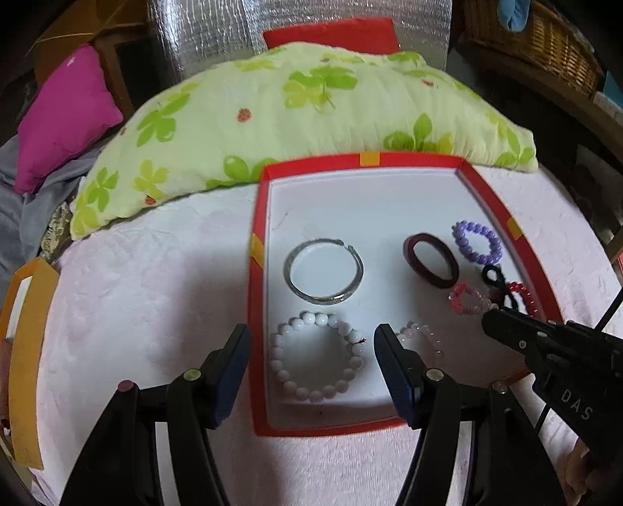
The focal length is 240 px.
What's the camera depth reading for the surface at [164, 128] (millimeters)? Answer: ~240 mm.
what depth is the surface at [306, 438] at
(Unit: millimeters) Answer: ~133 mm.
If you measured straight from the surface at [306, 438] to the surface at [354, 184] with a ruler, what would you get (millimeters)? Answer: ~255 mm.
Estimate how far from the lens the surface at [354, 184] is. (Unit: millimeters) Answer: ~262 mm.
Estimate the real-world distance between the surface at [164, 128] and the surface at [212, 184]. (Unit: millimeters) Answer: ~116 mm.
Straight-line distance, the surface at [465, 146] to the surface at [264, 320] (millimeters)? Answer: ~359 mm.
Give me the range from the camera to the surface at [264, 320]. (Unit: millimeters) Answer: ~178 mm.
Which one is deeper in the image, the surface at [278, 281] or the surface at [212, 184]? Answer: The surface at [212, 184].
